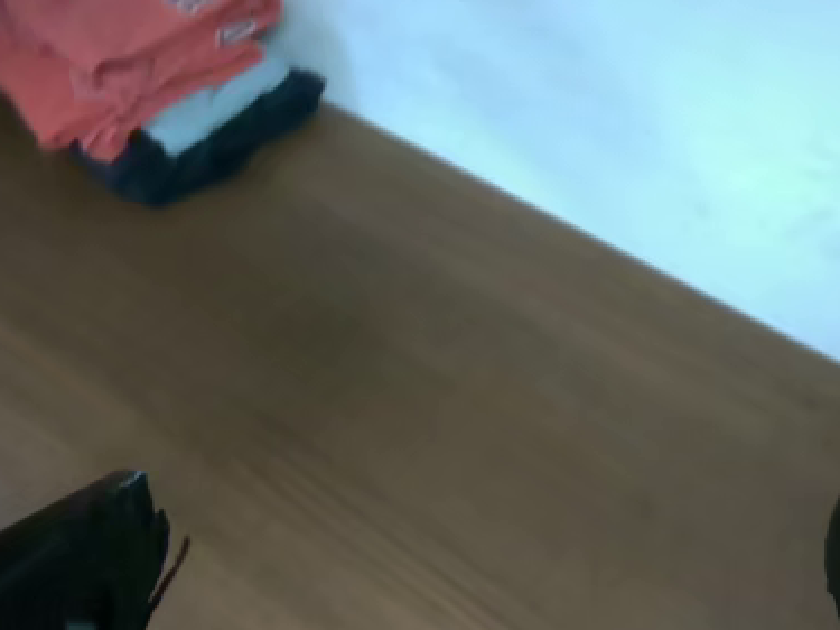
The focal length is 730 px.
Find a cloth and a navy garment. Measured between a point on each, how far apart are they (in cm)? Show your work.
Cloth: at (209, 108), depth ≈ 73.8 cm
Navy garment: at (153, 178), depth ≈ 70.7 cm
Difference in the image plane ≈ 8.5 cm
Depth difference = 73.8 − 70.7 = 3.1 cm
Distance = √(difference in the image plane² + depth difference²) = √(8.5² + 3.1²) = 9.0 cm
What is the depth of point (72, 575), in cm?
7.6
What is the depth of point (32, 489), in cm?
50.7
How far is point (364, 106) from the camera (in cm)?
86.8
